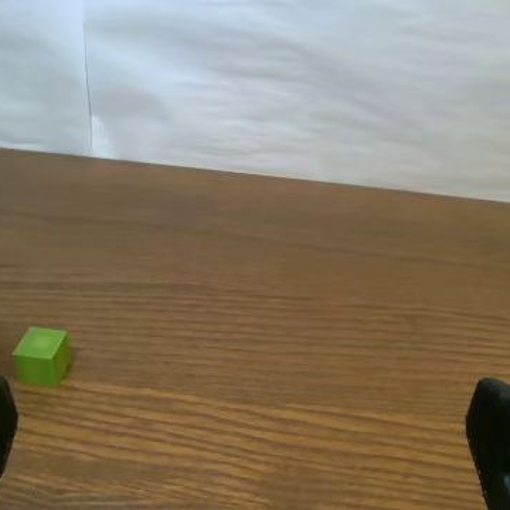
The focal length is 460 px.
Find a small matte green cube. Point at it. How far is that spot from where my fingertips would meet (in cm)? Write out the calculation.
Where the fingertips would meet: at (243, 397), depth ≈ 9.8 cm
Small matte green cube: at (40, 353), depth ≈ 29.4 cm
Forward = object depth − fingertip depth = 29.4 − 9.8 = 19.6 cm
Right of the fingertips ≈ -12.9 cm
Down from the fingertips ≈ 3.1 cm
Distance = √(forward² + right² + down²) = √(19.6² + (-12.9)² + 3.1²) = 23.7 cm
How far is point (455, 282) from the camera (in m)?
0.449
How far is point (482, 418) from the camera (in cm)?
9.2
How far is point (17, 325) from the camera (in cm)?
35.0
